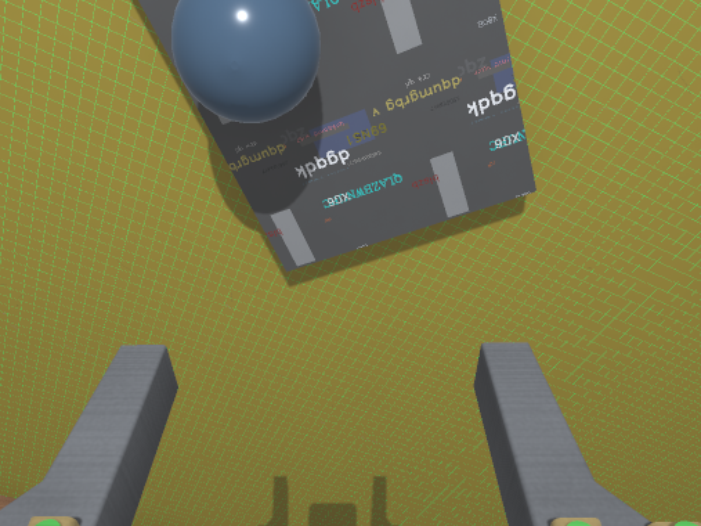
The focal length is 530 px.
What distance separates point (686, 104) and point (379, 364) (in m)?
0.272

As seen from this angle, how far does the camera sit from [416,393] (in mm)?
456

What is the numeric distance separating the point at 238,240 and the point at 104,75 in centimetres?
12.8

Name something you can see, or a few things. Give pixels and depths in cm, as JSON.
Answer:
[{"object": "ball", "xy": [245, 42], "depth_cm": 21.9}, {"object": "book", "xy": [374, 100], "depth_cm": 29.9}]

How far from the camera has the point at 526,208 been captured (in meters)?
0.357

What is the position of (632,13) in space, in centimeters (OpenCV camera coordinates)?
(14.9, -13.2, 29.3)

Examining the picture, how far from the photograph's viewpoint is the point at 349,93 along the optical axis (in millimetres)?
297

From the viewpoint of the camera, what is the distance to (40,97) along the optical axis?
0.315 metres

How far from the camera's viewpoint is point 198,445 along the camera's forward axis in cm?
49.5

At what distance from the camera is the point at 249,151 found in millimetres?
315

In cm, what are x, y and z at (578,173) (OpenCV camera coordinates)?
(14.3, -5.6, 34.3)

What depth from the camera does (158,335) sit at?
1.374ft

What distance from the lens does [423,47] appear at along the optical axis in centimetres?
28.4
